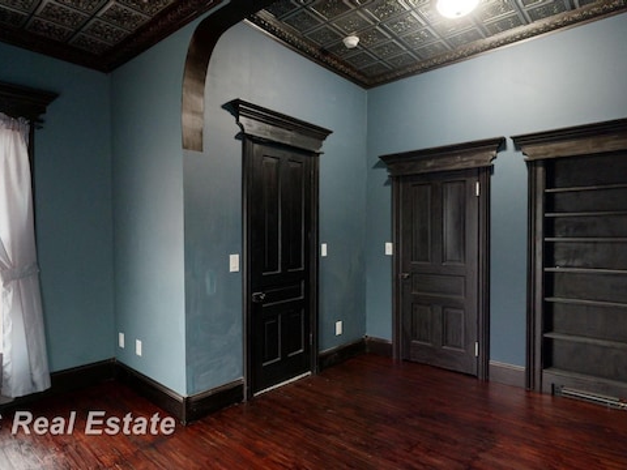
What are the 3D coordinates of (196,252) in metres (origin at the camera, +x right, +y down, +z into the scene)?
(-0.89, 0.13, 2.97)

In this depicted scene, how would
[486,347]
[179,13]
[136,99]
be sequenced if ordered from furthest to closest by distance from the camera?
1. [486,347]
2. [136,99]
3. [179,13]

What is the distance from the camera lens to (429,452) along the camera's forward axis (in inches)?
103

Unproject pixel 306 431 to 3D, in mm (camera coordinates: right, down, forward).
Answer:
(-57, 1383, 2817)

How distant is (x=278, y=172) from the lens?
360 cm

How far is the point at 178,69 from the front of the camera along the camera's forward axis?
9.62ft

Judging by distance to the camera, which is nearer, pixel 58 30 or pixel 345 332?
pixel 58 30

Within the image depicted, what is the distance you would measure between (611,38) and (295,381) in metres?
3.92

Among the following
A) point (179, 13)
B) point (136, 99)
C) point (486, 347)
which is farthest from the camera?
point (486, 347)

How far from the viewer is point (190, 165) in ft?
9.60

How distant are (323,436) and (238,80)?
9.19ft

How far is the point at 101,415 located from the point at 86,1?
2987 millimetres

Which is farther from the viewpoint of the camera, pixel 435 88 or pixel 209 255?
pixel 435 88

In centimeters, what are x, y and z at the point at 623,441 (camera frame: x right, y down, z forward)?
(206, 138, 283)

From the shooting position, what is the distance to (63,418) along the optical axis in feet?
9.36

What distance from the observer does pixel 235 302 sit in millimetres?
3247

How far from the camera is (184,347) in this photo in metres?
2.90

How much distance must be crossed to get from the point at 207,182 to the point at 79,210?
1.33m

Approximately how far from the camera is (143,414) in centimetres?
296

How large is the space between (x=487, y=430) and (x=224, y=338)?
204 cm

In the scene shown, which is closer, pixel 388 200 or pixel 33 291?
pixel 33 291

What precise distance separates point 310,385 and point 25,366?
2.36 m

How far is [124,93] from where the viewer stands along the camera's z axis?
3457mm
